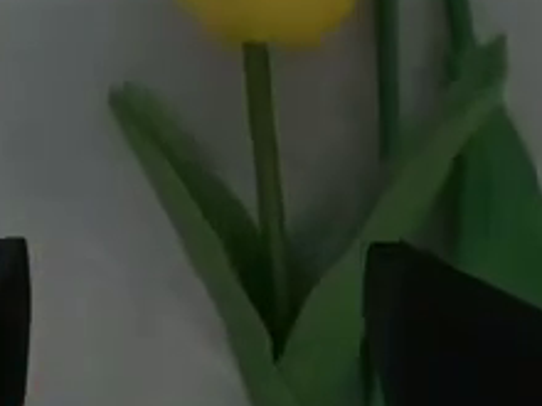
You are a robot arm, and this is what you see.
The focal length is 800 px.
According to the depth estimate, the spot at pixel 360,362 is 17.1 cm from the camera.
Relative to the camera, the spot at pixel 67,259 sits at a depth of 16.5 cm.
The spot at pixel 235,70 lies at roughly 15.5 cm from the camera.
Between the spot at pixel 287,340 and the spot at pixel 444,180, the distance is 4.4 cm.
